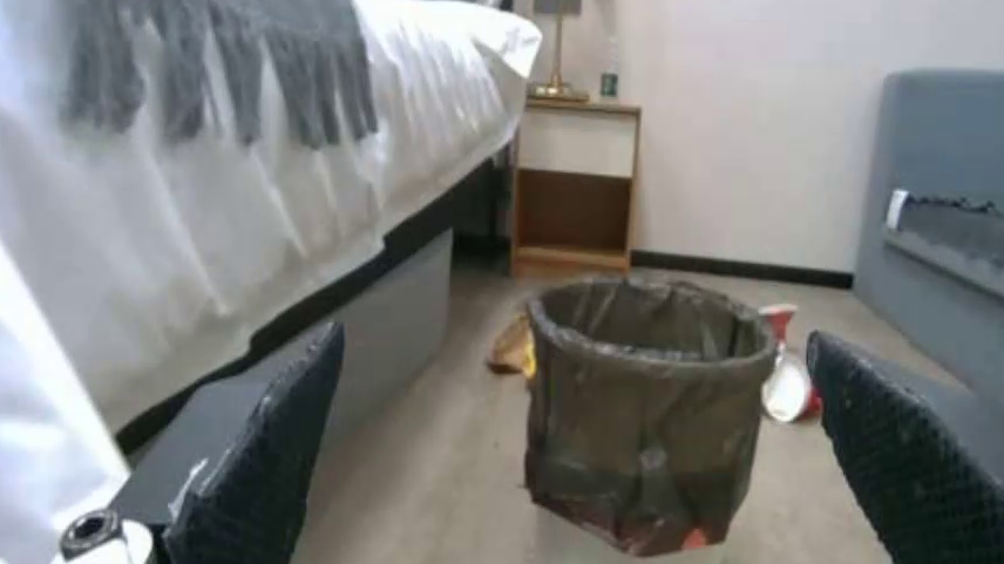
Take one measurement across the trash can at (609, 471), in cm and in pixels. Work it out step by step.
Real size ≈ 21.5 cm
Edges: (525, 470), (749, 473)
Apparent size = √((749 − 525)² + (473 − 470)²) = 224 px
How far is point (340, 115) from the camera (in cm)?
67.2
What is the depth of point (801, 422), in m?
1.074
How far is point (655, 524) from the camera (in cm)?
49.8
